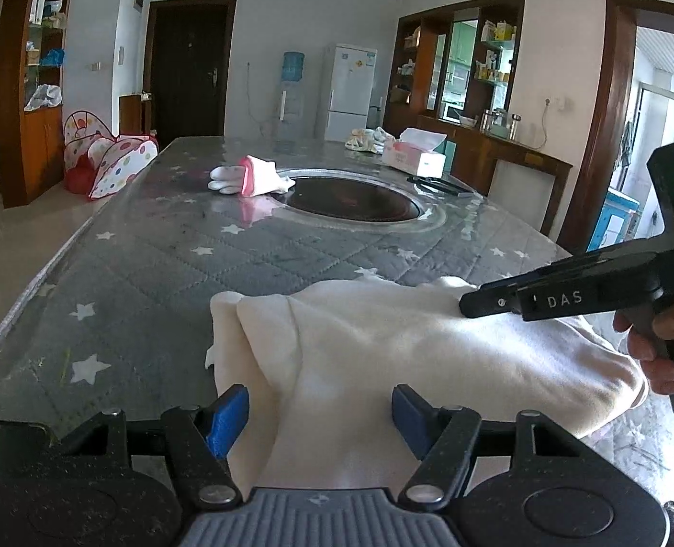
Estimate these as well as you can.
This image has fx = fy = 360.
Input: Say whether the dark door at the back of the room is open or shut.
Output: The dark door is shut.
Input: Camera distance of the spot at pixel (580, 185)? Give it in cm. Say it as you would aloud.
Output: One hundred eighty-one centimetres
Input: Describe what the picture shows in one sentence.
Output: A gripper with blue-padded jaws faces a cream cloth on a grey star-patterned table in a home, while a hand at the right holds another black device marked DAS.
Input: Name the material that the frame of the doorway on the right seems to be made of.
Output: Dark brown wood
